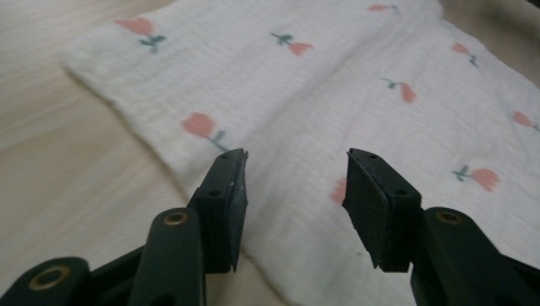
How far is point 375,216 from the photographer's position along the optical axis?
0.252ft

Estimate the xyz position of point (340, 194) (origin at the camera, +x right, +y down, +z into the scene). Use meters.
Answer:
(0.036, 0.021, 0.143)

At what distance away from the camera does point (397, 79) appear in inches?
7.94

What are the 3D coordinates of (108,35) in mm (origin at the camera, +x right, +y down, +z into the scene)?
(-88, -64, 149)

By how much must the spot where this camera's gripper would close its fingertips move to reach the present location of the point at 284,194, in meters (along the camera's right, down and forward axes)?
(-0.003, 0.012, 0.021)

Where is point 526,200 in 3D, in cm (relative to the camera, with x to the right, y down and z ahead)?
(16.7, 3.1, 17.8)

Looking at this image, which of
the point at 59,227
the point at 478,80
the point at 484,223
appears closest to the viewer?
the point at 59,227

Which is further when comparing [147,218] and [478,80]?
[478,80]

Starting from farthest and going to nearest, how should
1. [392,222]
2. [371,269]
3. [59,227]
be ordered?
[371,269] > [59,227] > [392,222]

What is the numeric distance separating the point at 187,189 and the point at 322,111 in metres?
0.091

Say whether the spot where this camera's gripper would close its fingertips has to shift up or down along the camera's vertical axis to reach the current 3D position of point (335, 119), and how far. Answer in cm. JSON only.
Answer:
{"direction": "up", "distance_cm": 2.8}

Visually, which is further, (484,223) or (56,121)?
(484,223)

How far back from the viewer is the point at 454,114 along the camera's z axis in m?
0.201

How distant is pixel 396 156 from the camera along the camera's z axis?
0.166 metres

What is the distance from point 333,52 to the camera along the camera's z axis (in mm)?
195

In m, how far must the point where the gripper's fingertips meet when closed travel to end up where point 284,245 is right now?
0.035

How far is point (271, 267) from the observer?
0.117m

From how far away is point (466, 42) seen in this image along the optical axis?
25.8 cm

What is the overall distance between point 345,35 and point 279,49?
6.3 cm

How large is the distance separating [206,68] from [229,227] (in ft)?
0.367

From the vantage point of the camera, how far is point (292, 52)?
0.183 m

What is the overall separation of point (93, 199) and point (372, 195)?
0.105m

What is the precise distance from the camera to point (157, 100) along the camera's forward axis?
0.139 metres

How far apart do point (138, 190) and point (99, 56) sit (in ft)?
0.252

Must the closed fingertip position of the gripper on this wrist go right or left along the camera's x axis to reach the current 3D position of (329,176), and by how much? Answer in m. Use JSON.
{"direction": "right", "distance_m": 0.022}

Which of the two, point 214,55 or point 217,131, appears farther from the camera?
point 214,55

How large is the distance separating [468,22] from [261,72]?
0.248 meters
